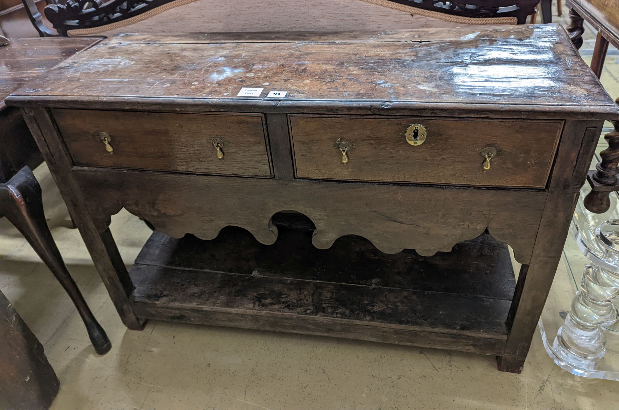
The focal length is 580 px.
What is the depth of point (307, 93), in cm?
120.0
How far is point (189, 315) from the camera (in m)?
1.640
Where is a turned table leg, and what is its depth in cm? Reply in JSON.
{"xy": [575, 28], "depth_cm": 175.1}
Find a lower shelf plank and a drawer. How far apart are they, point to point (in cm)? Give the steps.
Lower shelf plank: at (322, 295), depth ≈ 160.0 cm
Drawer: at (430, 155), depth ≈ 119.5 cm
Gap across the image ≈ 41.5 cm
Depth gap = 160.0 − 119.5 = 40.5 cm
Total distance = √(gap across the image² + depth gap²) = √(41.5² + 40.5²) = 58.0 cm
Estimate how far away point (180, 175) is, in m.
1.348
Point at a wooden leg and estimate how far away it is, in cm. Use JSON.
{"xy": [547, 245], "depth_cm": 127.5}
